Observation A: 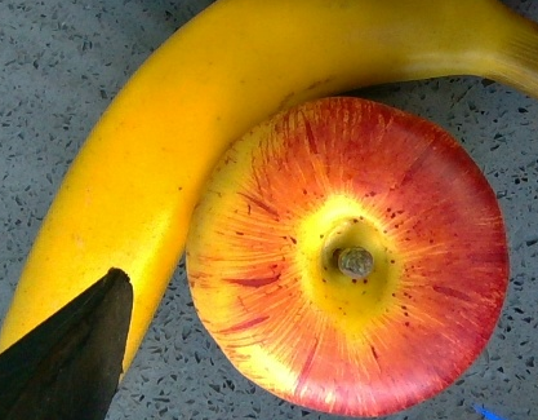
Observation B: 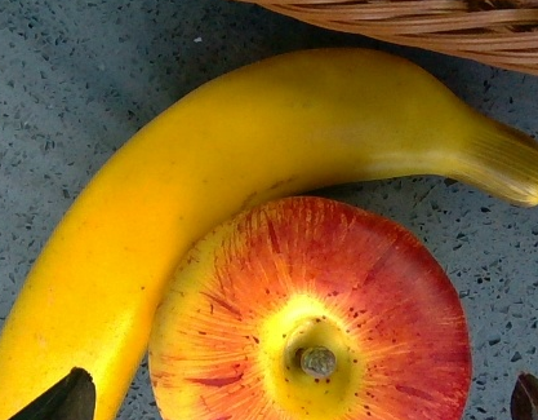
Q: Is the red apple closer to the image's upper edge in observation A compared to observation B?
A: Yes.
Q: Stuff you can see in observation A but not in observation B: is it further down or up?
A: Down.
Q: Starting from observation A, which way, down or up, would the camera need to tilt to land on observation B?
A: Up.
